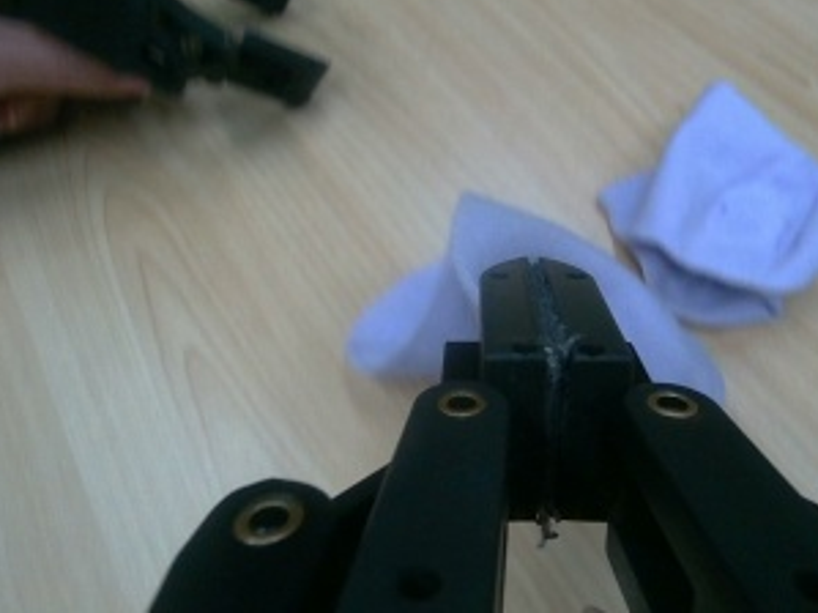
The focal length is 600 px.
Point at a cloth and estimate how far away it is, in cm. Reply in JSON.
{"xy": [729, 223], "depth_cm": 20.8}
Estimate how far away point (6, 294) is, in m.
0.23
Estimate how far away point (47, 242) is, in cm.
23.7
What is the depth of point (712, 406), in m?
0.07
